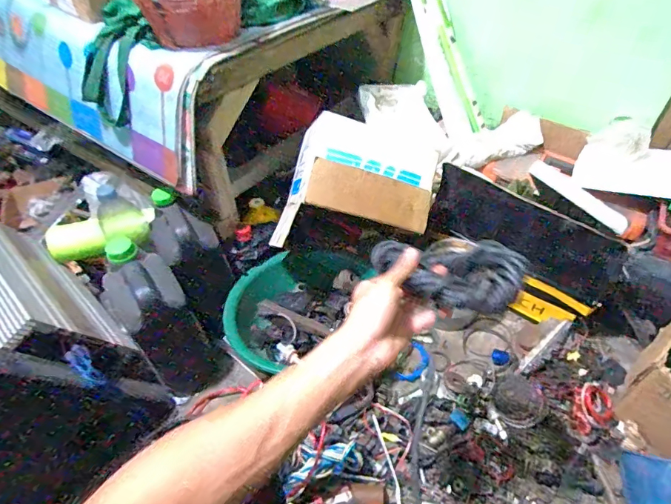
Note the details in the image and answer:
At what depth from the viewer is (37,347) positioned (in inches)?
26.44

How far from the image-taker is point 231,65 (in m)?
0.731

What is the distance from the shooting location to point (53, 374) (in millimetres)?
693

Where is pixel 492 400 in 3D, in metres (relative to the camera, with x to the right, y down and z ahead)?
(0.336, 0.315, 0.868)

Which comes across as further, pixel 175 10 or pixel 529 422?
pixel 529 422

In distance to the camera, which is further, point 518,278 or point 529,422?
point 529,422

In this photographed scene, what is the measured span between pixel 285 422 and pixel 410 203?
58.3 centimetres

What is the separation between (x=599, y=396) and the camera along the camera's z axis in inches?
33.36

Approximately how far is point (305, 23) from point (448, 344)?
0.786 m

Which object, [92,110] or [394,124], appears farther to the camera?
[394,124]

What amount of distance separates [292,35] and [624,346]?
988 mm

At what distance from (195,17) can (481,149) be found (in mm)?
707

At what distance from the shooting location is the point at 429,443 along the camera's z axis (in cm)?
81.1

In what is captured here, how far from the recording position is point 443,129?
3.761 ft

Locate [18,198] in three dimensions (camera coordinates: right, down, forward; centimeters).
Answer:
(-88.8, -15.6, 123.3)

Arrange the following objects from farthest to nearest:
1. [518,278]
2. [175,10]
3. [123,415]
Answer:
[123,415], [175,10], [518,278]

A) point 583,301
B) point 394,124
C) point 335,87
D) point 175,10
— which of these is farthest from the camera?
point 394,124

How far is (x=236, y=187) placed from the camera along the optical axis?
930 millimetres

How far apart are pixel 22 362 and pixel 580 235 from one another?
3.423 ft

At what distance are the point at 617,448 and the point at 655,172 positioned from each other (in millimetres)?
602

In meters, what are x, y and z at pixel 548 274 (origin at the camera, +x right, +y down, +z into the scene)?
(0.490, 0.051, 0.909)

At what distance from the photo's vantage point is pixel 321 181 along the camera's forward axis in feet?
2.614

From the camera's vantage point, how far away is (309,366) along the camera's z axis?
384mm
